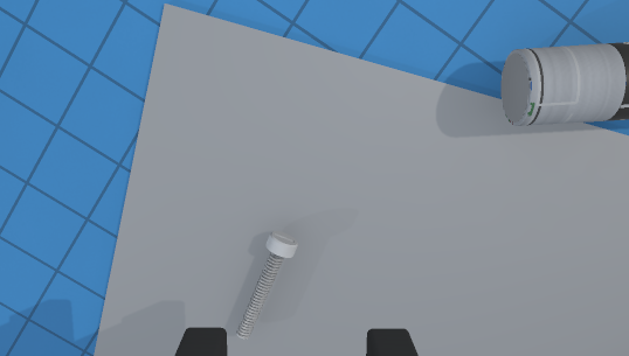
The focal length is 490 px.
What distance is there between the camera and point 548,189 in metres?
0.156

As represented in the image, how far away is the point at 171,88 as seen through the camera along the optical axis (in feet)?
0.484

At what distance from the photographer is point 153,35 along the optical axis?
0.475ft

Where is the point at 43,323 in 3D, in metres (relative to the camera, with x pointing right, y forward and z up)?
(-0.095, 0.170, -0.051)

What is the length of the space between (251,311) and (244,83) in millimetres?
73

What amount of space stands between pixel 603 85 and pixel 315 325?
11.2 cm

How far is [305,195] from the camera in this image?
156mm

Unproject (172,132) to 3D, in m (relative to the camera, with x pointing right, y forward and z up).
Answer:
(-0.044, 0.151, 0.014)

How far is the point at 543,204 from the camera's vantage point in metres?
0.158

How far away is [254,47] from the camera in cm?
14.5

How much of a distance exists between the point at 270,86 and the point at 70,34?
0.204 ft

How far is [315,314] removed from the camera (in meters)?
0.167

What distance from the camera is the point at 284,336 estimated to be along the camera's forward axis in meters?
0.170

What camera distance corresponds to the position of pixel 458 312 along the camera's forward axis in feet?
0.549

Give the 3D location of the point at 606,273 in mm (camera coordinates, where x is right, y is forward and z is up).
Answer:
(94, 164, -31)
